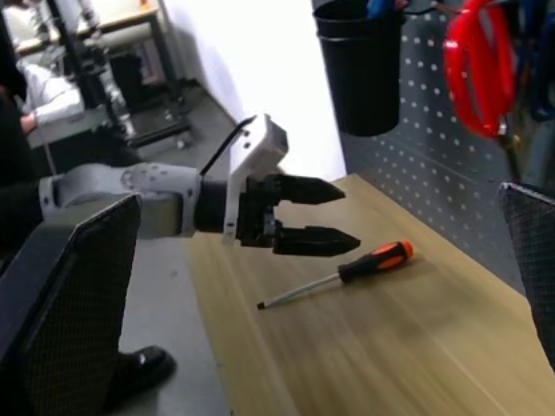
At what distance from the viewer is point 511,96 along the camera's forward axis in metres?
0.343

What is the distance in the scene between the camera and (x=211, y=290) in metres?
0.646

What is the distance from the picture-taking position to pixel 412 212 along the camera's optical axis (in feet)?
2.226

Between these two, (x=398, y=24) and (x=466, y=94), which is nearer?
(x=466, y=94)

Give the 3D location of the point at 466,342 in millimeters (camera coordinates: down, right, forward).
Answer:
(117, 166, 470)

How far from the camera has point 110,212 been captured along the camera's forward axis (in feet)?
0.287

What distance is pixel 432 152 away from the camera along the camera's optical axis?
57.2cm

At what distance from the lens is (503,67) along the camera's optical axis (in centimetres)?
33.5

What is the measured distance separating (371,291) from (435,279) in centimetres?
6.7

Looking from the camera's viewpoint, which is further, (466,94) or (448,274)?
(448,274)

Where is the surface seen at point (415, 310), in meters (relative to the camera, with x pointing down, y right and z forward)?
(0.100, 0.135, 0.524)

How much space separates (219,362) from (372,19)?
351 mm

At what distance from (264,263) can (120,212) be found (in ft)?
1.905

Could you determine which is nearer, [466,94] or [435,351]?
[466,94]

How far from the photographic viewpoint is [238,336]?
1.823ft

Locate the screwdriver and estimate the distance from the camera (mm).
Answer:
(342, 272), 590 mm

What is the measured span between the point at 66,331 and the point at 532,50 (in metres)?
0.341

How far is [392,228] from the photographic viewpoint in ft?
2.172
